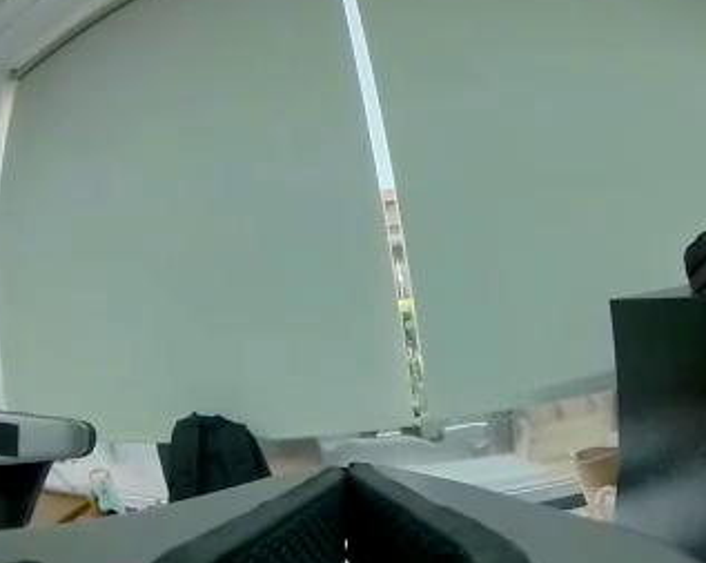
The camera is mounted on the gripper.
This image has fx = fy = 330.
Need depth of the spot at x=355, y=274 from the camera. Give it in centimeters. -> Estimated at 86.7cm.
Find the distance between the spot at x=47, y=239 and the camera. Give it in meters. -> Somewhere near 1.064m.
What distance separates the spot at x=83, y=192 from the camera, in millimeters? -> About 1036mm.
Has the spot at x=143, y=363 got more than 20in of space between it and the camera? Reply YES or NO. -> YES
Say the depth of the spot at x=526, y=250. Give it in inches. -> Around 30.6in.
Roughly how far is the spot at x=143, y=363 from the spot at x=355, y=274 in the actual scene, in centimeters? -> My estimate is 74.4cm.
